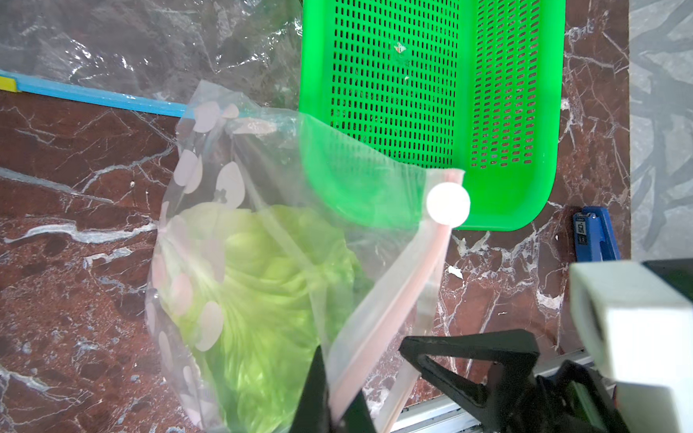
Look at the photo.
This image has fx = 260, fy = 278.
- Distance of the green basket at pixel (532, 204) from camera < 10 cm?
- No.
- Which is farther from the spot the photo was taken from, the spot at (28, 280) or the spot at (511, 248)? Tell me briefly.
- The spot at (511, 248).
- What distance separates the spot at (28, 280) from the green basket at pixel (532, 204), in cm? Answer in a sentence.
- They're about 45.8 cm apart.
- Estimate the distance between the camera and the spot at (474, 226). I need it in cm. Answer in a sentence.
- The camera is 24.6 cm from the spot at (474, 226).
